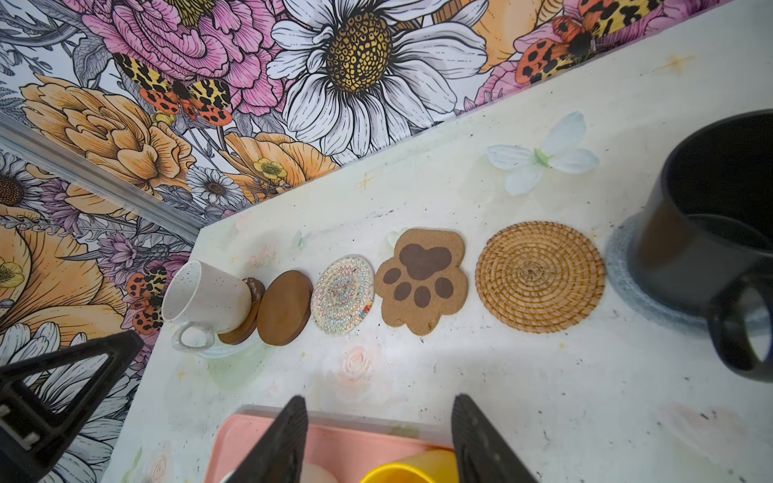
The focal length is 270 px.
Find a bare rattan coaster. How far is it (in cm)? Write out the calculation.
Pixel: (540, 264)
Opposite edges: (540, 221), (540, 332)
Size in pixels = 332 − 221 = 111 px
Actual size ≈ 10.4 cm
Distance from the camera = focal length × actual size / size in pixels = 270 × 10.4 / 111 = 25.3 cm
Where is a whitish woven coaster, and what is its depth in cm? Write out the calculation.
Pixel: (342, 299)
Opposite edges: (318, 326), (369, 264)
Size in pixels = √((369 − 318)² + (326 − 264)²) = 80 px
Actual size ≈ 10.5 cm
Distance from the camera = focal length × actual size / size in pixels = 270 × 10.5 / 80 = 35.4 cm
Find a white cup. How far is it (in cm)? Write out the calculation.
Pixel: (207, 299)
Opposite edges: (165, 294), (237, 327)
Size in pixels = √((237 − 165)² + (327 − 294)²) = 79 px
Actual size ≈ 11.8 cm
Distance from the camera = focal length × actual size / size in pixels = 270 × 11.8 / 79 = 40.3 cm
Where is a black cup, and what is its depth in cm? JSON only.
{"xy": [677, 265], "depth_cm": 16.4}
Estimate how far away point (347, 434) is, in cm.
28.7
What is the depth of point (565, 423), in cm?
21.0
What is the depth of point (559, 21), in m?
0.320
